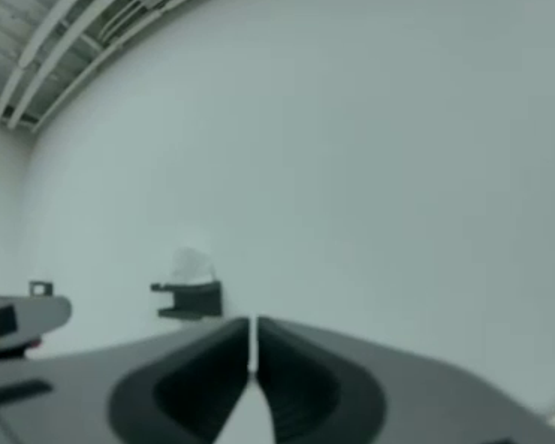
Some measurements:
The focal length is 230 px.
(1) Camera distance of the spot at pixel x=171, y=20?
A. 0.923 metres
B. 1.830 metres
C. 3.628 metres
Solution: A. 0.923 metres
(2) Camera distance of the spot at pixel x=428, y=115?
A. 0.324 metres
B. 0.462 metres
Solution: B. 0.462 metres
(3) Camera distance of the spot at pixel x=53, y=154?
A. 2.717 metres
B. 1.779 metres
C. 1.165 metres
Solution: C. 1.165 metres
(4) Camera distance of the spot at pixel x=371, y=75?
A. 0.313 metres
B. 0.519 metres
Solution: B. 0.519 metres
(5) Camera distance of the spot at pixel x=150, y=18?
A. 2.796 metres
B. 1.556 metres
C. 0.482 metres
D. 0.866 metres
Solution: D. 0.866 metres
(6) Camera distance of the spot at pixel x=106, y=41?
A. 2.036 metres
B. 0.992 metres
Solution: B. 0.992 metres
